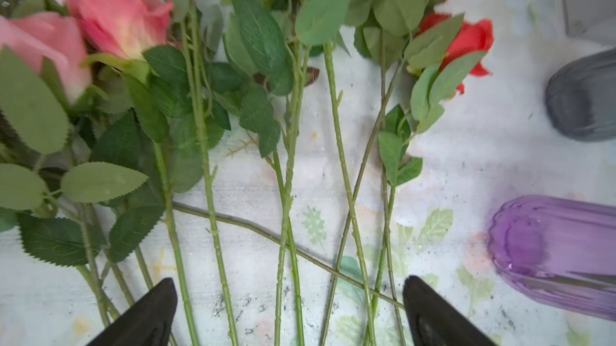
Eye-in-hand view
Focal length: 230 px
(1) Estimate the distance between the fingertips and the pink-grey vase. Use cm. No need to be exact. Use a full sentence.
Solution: From the fingertips, the distance to the pink-grey vase comes to 27 cm.
